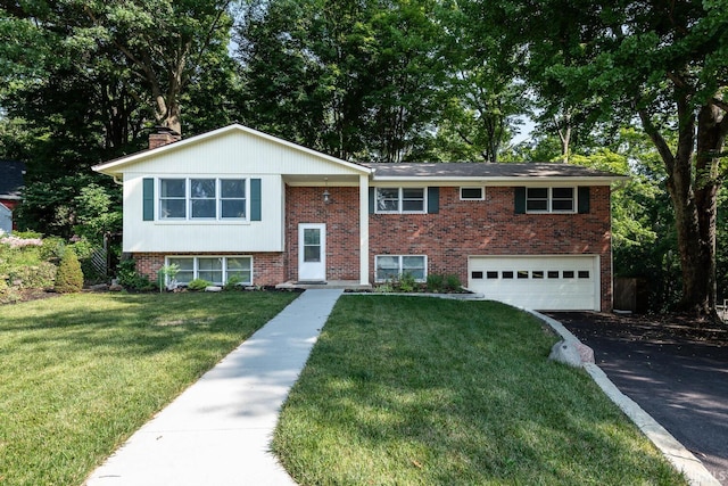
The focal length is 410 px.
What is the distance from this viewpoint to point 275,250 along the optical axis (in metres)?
12.6

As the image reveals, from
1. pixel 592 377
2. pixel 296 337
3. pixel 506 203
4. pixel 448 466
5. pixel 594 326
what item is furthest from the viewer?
pixel 506 203

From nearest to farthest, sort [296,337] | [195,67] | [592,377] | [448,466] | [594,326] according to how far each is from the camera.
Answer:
1. [448,466]
2. [592,377]
3. [296,337]
4. [594,326]
5. [195,67]

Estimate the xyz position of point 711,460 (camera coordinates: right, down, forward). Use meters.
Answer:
(2.76, 1.73, 3.26)

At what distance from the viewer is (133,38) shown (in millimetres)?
16281

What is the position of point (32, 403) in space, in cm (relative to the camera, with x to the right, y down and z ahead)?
(-295, 143, 364)

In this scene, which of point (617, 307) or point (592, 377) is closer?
point (592, 377)

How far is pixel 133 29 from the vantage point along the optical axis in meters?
15.9

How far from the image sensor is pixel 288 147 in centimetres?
1262

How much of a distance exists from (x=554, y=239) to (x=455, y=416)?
1167 centimetres

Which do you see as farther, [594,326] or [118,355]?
[594,326]

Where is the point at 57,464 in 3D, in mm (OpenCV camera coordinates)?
(-1979, 1432, 2646)

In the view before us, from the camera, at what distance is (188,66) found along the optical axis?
19094 millimetres

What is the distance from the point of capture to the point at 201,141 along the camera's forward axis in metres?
12.5

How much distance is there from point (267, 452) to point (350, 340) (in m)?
3.12

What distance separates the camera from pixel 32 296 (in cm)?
1066

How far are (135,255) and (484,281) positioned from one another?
1122 centimetres

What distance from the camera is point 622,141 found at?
18.5 meters

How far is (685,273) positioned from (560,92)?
268 inches

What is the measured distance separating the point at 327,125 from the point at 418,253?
12.2 m

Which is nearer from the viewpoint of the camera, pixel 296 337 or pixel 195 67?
pixel 296 337

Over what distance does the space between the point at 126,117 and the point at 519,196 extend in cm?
2122

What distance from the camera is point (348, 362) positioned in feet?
16.1
